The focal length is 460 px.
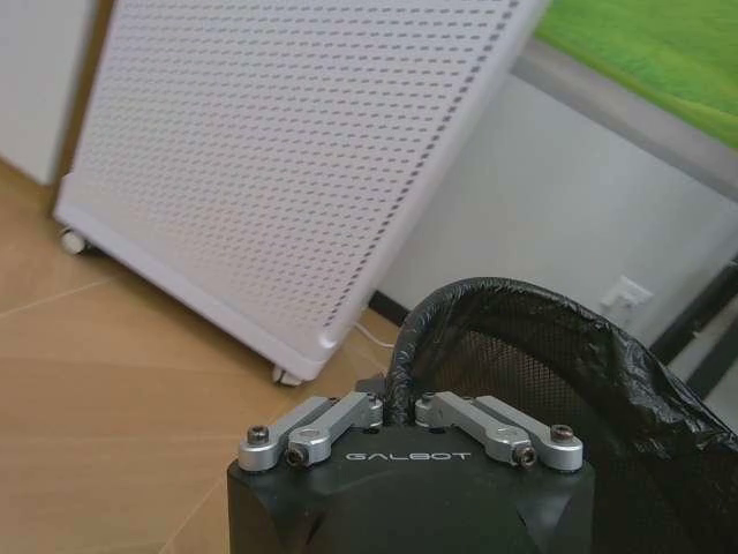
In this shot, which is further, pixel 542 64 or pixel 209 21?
pixel 542 64

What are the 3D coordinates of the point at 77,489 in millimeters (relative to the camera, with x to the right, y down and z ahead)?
(-335, 237, 515)

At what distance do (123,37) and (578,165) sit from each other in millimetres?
937

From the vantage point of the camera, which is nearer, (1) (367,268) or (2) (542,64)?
(1) (367,268)

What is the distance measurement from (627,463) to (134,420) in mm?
600

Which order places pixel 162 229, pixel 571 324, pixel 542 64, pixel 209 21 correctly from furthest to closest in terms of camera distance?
pixel 542 64, pixel 162 229, pixel 209 21, pixel 571 324

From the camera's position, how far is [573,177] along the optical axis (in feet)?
3.470

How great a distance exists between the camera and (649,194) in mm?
1027

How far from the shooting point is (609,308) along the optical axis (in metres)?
1.094

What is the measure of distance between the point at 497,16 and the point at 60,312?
0.766 metres

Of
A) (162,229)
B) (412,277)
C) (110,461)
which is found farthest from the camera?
(412,277)

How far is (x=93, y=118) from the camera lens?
0.745 metres

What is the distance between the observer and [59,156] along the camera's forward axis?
81.7 cm

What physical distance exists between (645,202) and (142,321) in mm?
1084

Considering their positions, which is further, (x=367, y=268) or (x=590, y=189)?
(x=590, y=189)

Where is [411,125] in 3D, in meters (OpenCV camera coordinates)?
(0.055, -0.215, 0.620)

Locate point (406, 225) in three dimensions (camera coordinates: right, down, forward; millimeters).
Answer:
(53, -85, 681)

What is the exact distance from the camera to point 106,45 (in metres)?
0.707

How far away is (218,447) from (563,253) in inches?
34.80

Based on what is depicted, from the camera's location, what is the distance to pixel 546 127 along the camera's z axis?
1045 millimetres

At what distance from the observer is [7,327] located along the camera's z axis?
2.114ft

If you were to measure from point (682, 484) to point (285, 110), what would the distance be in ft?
2.039

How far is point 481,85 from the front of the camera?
593 millimetres
